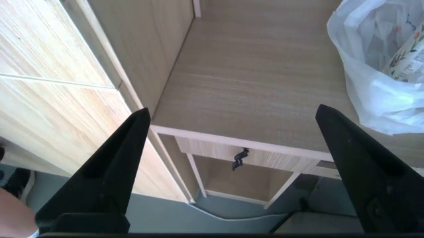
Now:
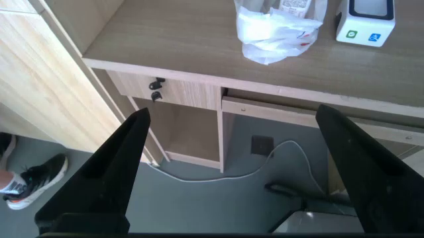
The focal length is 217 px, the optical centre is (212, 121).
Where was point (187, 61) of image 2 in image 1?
[288, 130]
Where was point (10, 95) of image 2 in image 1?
[44, 147]
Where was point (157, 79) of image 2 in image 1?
[243, 149]
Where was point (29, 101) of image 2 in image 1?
[65, 152]
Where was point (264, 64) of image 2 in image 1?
[387, 134]
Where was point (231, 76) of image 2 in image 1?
hidden
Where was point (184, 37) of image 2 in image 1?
[274, 94]
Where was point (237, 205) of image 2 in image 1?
out of view
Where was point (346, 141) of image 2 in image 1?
on the gripper
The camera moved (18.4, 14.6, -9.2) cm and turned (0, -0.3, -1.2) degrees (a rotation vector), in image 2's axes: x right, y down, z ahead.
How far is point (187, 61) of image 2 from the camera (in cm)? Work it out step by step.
Match in image 1: (288, 130)
Lens distortion: small
With the camera's turn undone = (288, 130) rotated by (0, 0.3, 1.2) degrees = (289, 132)
Disparity in x = 289 − 187 = 102 px
Pixels from centre = 289 − 212 = 77 px
Depth = (focal length × move right − pixels from centre × move ahead) ÷ disparity = (217 × 18.4 − 77 × (-9.2)) ÷ 102 = (3992.8 − (-708.4)) ÷ 102 = 4701.2 ÷ 102 = 46.1 cm
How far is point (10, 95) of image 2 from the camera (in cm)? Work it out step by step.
Match in image 1: (44, 147)
Lens distortion: small
With the camera's turn undone = (44, 147) rotated by (0, 0.3, 1.2) degrees = (45, 143)
Disparity in y = 143 − 95 = 48 px
Pixels from centre = 143 − 121 = 22 px
Depth = (focal length × move down − pixels from centre × move ahead) ÷ disparity = (217 × 14.6 − 22 × (-9.2)) ÷ 48 = (3168.2 − (-202.4)) ÷ 48 = 3370.6 ÷ 48 = 70.2 cm
